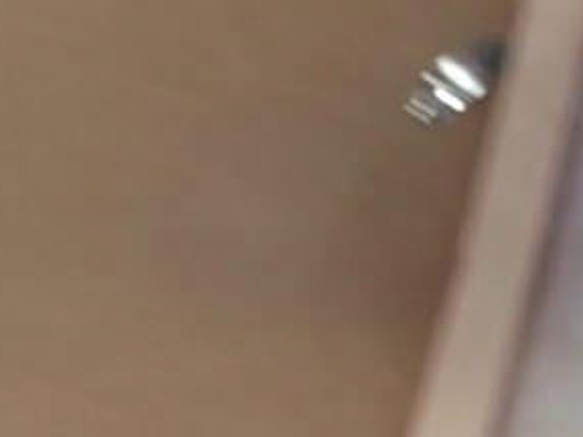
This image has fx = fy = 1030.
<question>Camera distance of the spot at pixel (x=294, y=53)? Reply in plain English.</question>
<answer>I'd say 0.231 metres.</answer>
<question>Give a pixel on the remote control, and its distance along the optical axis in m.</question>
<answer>This photo doesn't show any remote control.</answer>
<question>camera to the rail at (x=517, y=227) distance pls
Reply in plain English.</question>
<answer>I'd estimate 0.220 metres.</answer>
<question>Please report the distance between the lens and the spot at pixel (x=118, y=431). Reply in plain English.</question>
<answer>Somewhere near 0.222 metres.</answer>
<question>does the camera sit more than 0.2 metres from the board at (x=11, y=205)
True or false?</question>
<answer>true</answer>
